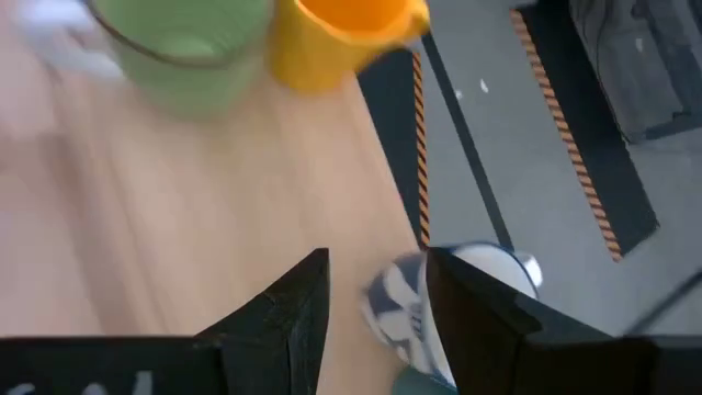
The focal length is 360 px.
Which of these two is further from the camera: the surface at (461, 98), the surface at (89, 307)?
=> I think the surface at (461, 98).
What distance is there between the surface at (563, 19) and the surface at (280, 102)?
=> That's roughly 2.389 meters.
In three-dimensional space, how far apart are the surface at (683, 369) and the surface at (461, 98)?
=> About 1.785 meters, straight-line.
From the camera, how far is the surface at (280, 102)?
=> Depth: 0.284 meters.
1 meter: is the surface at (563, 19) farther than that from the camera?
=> Yes.
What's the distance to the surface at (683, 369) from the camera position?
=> Somewhere near 0.036 meters.
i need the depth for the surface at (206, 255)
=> That's 0.247 meters.
